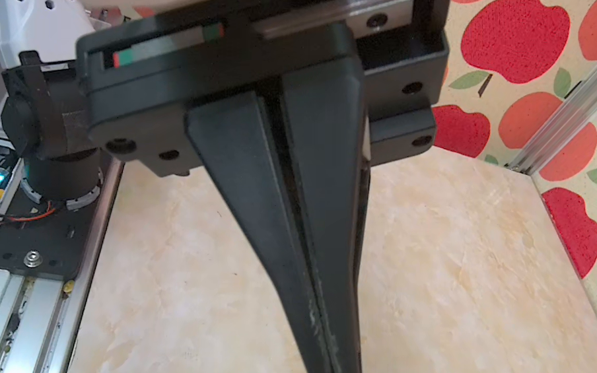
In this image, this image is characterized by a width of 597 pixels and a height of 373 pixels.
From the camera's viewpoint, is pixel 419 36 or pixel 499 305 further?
pixel 499 305

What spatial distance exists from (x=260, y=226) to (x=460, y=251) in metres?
0.583

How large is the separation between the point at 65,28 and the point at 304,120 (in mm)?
322

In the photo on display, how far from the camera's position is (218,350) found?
417mm

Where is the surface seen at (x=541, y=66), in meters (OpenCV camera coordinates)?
(0.426, -0.193, 0.763)

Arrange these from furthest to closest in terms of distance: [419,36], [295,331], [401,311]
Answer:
[401,311], [419,36], [295,331]

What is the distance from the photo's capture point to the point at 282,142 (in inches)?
5.19

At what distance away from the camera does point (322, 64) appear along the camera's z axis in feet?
0.376

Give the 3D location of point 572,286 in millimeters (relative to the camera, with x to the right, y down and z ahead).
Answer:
(446, 152, 676)

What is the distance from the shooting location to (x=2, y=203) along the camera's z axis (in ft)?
1.434

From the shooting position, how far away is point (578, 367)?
0.564 m

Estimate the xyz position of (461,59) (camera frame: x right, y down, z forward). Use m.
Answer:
(0.278, -0.196, 0.748)

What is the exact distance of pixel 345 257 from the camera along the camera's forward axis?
4.28 inches

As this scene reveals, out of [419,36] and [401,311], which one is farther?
[401,311]

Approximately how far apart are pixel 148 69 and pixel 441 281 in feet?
1.748

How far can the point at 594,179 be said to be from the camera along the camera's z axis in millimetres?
753

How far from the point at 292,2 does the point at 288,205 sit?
5.1cm

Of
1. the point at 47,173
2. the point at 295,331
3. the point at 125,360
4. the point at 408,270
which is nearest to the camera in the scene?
the point at 295,331

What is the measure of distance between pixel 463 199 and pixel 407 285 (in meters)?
0.233

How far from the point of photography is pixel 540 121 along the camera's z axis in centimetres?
84.4

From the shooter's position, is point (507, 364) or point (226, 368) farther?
point (507, 364)

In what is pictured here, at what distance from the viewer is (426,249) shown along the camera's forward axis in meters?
0.608

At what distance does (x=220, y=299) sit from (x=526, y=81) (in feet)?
2.141
